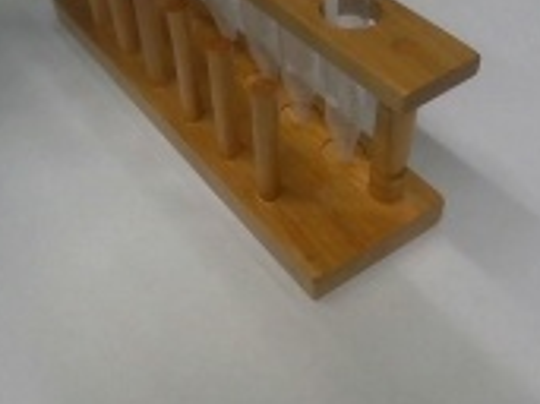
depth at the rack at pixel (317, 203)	28 cm
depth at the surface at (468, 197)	30 cm
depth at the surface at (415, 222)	28 cm
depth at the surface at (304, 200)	28 cm
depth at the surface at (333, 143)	30 cm
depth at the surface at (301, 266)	26 cm
